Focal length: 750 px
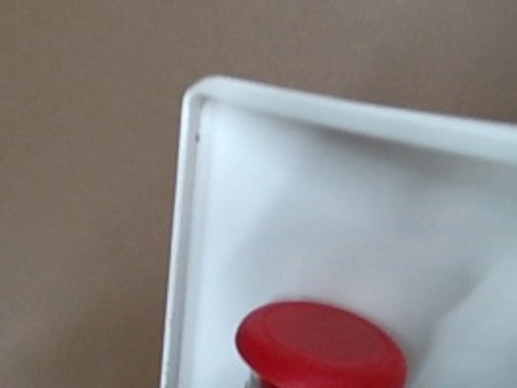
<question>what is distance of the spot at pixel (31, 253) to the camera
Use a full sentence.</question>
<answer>The distance between the lens and the spot at pixel (31, 253) is 36.0 centimeters.</answer>
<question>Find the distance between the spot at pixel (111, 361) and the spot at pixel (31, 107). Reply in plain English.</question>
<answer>Straight-line distance, the spot at pixel (111, 361) to the spot at pixel (31, 107): 12.6 centimeters.</answer>
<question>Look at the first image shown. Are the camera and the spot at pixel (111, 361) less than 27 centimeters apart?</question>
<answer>no</answer>
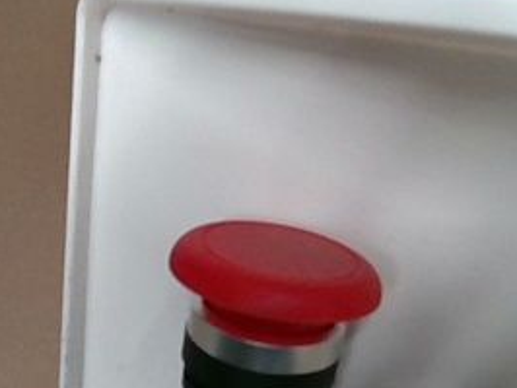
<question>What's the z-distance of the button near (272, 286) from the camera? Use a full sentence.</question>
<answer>Looking through the camera, the button near (272, 286) is about 12.9 centimeters away.</answer>
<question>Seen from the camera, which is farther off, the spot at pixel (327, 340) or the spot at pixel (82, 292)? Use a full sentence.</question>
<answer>Comparing the spot at pixel (82, 292) and the spot at pixel (327, 340), the more distant object is the spot at pixel (82, 292).</answer>
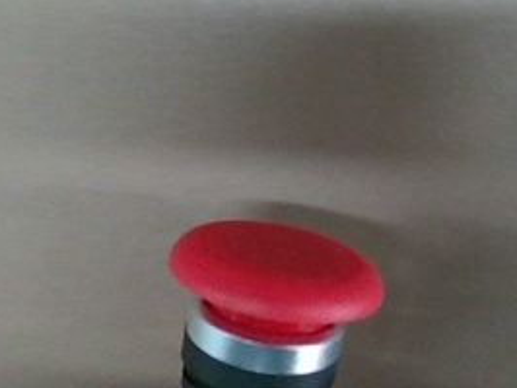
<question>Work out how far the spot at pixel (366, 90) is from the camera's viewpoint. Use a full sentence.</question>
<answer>The distance between the lens and the spot at pixel (366, 90) is 17.1 centimeters.</answer>
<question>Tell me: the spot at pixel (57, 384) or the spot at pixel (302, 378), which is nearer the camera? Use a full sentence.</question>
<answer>For the spot at pixel (57, 384) versus the spot at pixel (302, 378), closer to the camera is the spot at pixel (302, 378).</answer>
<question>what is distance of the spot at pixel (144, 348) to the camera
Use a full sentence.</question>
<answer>The spot at pixel (144, 348) lies at roughly 19.4 centimeters from the camera.</answer>
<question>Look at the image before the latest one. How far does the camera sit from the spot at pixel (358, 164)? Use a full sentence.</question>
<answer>The spot at pixel (358, 164) sits 14.9 centimeters from the camera.</answer>
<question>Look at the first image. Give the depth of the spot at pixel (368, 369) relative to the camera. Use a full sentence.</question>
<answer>The camera is separated from the spot at pixel (368, 369) by 16.2 centimeters.</answer>
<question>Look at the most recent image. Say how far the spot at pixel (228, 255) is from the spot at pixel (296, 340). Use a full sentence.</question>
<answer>The distance from the spot at pixel (228, 255) to the spot at pixel (296, 340) is 2.0 centimeters.</answer>
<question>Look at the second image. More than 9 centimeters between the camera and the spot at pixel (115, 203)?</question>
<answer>yes</answer>
